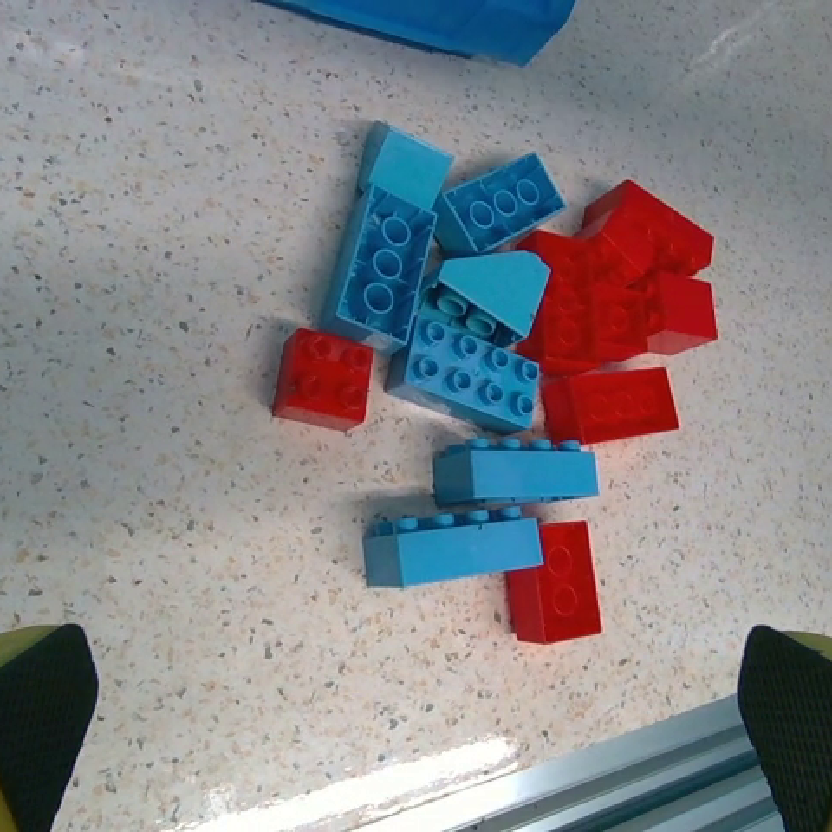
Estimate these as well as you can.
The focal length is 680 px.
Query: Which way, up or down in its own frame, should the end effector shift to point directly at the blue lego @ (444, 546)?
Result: Down.
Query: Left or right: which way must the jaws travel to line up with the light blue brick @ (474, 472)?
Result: Right.
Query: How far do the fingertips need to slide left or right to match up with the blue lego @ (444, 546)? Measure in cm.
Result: Right: 1.0 centimeters.
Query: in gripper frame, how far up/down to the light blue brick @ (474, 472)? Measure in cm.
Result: Down: 6.7 centimeters.
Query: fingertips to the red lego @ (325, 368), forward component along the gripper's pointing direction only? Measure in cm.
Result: Approx. 16.9 centimeters.
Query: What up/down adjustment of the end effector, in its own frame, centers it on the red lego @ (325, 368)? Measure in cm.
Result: Down: 2.8 centimeters.
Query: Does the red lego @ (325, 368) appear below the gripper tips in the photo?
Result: No.
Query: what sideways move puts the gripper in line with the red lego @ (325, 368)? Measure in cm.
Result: Left: 3.6 centimeters.
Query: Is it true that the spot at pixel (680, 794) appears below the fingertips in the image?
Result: Yes.
